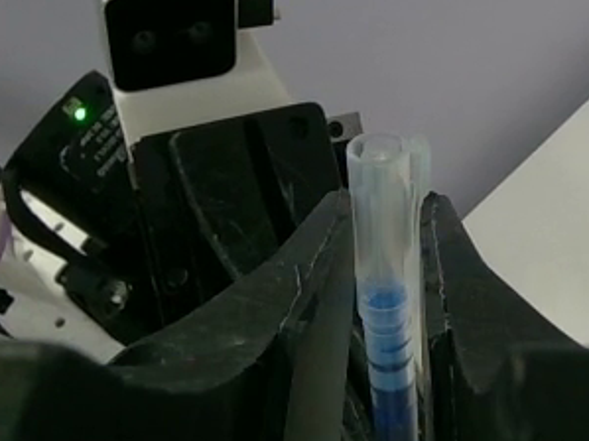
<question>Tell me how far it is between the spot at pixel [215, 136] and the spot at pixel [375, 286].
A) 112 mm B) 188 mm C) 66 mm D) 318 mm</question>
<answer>A) 112 mm</answer>
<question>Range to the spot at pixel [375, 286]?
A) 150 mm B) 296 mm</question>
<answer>A) 150 mm</answer>
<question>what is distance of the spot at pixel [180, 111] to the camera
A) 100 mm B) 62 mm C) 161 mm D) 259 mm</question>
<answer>D) 259 mm</answer>
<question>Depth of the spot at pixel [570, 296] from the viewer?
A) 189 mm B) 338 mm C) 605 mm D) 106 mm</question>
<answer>C) 605 mm</answer>
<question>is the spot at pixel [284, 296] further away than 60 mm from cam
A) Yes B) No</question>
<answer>A) Yes</answer>
